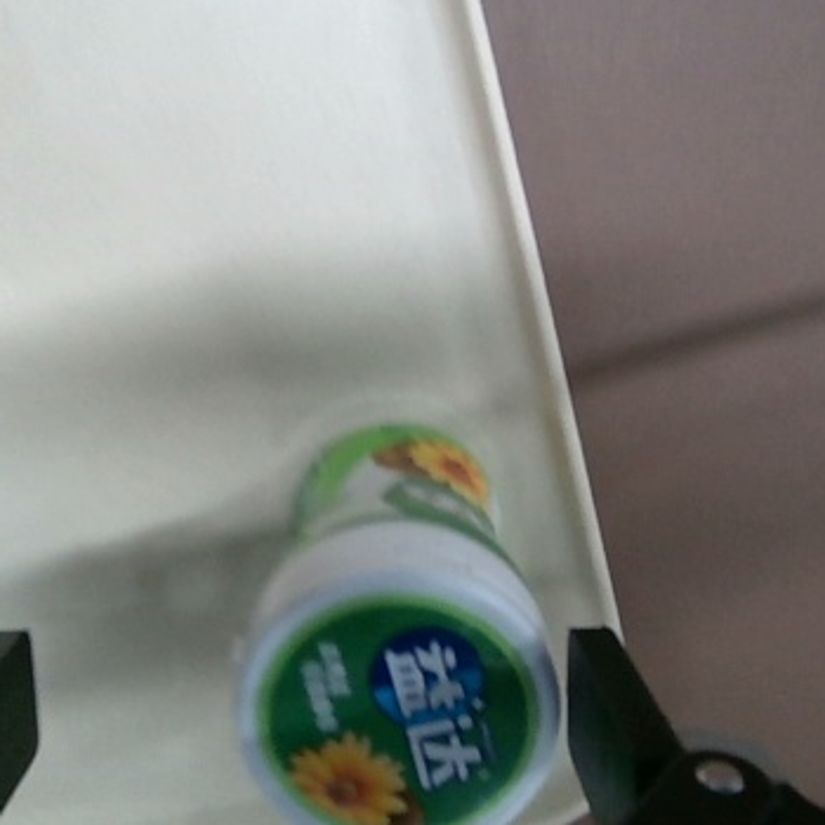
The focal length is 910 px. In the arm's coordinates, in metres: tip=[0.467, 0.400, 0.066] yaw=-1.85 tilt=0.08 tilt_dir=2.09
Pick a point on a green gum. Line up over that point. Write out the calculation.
Green gum: pixel (399, 670)
Spot straight below the gripper: (309, 638)
Gap right in the image ~ 0.015 m
Gap up in the image ~ 0.001 m
Image right, in the arm's axes = (cos(yaw), sin(yaw)) = (cos(-1.85), sin(-1.85)) = (-0.276, -0.961)
Image up, in the arm's axes = (-sin(yaw), cos(yaw)) = (0.961, -0.276)
Move = gap right * image right + gap up * image up = 0.015 * (-0.276, -0.961) + 0.001 * (0.961, -0.276) = (-0.003, -0.015) m
Goal = tip + move = (0.467, 0.400) + (-0.003, -0.015) = (0.464, 0.385) m
Length of the move = sqrt((-0.003)**2 + (-0.015)**2) = 0.015 m
Already lined up (within 0.02 m)? 0.015 < 0.02, so yes
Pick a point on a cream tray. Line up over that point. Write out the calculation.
Cream tray: pixel (194, 185)
Spot straight below the gripper: (309, 638)
Gap right in the image ~ -0.034 m
Gap up in the image ~ 0.076 m
Image right, in the arm's axes = (cos(yaw), sin(yaw)) = (cos(-1.85), sin(-1.85)) = (-0.276, -0.961)
Image up, in the arm's axes = (-sin(yaw), cos(yaw)) = (0.961, -0.276)
Move = gap right * image right + gap up * image up = -0.034 * (-0.276, -0.961) + 0.076 * (0.961, -0.276) = (0.082, 0.012) m
Goal = tip + move = (0.467, 0.400) + (0.082, 0.012) = (0.549, 0.412) m
Length of the move = sqrt(0.082**2 + 0.012**2) = 0.083 m
Already lined up (within 0.02 m)? 0.083 >= 0.02, so no
